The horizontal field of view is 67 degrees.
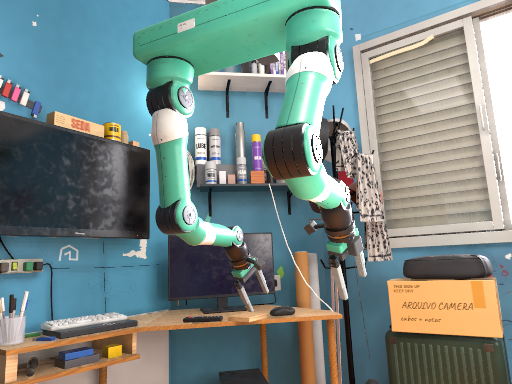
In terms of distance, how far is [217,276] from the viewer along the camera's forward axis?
1.910 m

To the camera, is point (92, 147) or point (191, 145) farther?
point (191, 145)

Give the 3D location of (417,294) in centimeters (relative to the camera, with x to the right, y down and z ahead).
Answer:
(68.3, 43.4, 162.8)

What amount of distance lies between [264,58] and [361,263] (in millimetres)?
649

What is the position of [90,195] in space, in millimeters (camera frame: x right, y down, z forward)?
(-695, 15, 1616)

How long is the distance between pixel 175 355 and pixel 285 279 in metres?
0.706

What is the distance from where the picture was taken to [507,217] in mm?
1758

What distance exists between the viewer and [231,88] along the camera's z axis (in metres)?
2.281

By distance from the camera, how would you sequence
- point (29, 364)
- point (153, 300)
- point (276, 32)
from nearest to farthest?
point (276, 32)
point (29, 364)
point (153, 300)

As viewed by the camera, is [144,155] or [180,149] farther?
[144,155]

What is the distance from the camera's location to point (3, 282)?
1.413 meters

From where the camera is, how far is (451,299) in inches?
61.31

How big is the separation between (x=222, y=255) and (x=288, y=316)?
48.4 centimetres

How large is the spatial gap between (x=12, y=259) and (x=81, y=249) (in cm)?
29.0

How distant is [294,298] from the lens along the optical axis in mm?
2156

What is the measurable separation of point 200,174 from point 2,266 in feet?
3.366

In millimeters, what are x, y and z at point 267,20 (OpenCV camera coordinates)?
(26, -381, 854)

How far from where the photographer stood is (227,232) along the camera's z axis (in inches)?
43.75

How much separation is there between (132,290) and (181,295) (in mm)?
241

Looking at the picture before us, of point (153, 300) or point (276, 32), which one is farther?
point (153, 300)

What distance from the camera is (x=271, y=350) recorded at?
208.6 centimetres

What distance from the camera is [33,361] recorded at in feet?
4.332

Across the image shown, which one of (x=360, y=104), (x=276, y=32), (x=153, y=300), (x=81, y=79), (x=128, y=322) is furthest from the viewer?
(x=360, y=104)
